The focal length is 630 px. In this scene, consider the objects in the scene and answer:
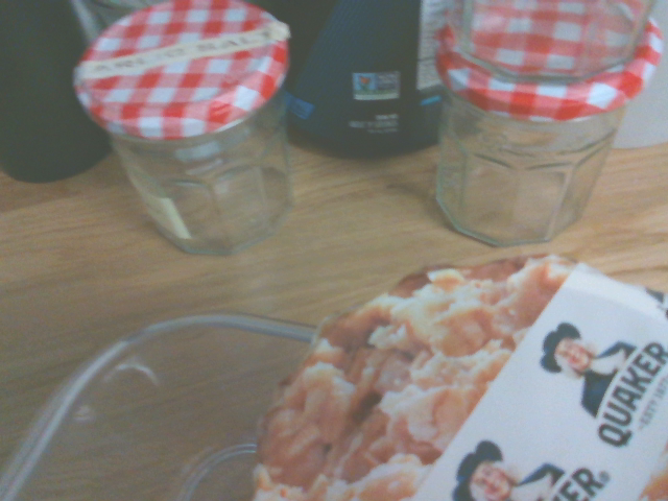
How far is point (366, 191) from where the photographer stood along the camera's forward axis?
32.8 centimetres

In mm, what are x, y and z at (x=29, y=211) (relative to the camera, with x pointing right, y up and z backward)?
(-161, 22, -339)

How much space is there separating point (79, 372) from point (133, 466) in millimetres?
67

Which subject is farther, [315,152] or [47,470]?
[315,152]

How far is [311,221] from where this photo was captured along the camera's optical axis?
318mm

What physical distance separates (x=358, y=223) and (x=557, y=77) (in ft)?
0.400

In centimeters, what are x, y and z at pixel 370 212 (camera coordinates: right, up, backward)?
(1.8, 2.0, -31.9)

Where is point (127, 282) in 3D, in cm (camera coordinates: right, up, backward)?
(-9.8, -1.5, -30.4)

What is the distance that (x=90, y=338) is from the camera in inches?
11.30

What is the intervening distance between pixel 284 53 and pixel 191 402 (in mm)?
148

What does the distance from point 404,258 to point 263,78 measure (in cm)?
10.9

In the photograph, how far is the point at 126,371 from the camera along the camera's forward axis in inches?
10.90

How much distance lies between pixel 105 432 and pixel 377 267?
0.449 feet

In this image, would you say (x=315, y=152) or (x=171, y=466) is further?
(x=315, y=152)

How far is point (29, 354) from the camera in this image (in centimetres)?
28.5

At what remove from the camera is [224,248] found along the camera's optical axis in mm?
305

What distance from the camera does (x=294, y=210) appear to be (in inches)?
12.72

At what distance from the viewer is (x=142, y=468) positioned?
0.251 m

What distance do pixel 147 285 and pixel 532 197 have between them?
0.593 feet

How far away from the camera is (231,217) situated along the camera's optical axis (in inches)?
11.44
